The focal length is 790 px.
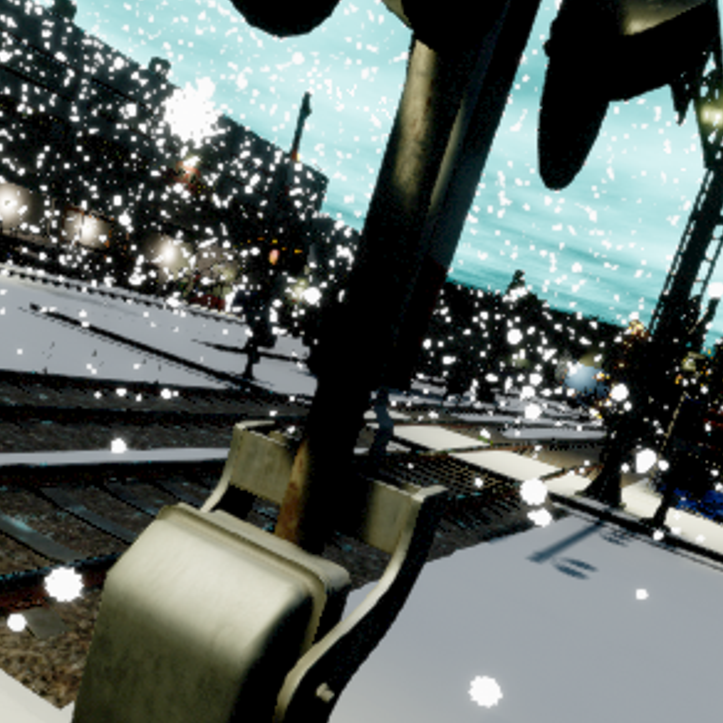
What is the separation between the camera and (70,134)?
5370 centimetres

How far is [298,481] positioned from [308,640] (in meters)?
0.56

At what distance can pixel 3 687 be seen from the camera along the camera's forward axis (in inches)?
167

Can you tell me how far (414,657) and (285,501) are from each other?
483cm

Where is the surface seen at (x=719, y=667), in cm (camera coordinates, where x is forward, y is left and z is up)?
(934, -422, -368)

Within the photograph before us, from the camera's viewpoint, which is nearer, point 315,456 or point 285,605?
point 285,605

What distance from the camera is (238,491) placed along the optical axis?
2.84 metres

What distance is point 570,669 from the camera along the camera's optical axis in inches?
304

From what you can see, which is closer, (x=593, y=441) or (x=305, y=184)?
(x=593, y=441)

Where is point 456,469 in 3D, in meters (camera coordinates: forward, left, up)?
(18.12, -2.12, -2.57)

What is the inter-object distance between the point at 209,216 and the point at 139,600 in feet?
224

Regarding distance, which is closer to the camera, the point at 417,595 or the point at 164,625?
the point at 164,625

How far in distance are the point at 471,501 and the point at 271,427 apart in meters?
11.5

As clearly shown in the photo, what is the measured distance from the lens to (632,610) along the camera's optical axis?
35.4 ft

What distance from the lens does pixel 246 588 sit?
2.10 meters

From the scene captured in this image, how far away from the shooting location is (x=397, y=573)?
2445 millimetres

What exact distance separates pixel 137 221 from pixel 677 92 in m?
49.3

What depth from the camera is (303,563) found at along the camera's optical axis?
7.23 feet

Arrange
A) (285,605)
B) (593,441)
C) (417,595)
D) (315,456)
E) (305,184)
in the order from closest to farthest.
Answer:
(285,605)
(315,456)
(417,595)
(593,441)
(305,184)

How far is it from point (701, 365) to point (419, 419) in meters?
8.87

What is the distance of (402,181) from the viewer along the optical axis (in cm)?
248

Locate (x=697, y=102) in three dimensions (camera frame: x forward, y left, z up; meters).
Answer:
(15.42, -5.86, 4.41)

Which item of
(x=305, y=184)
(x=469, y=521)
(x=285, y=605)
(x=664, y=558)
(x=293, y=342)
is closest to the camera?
(x=285, y=605)
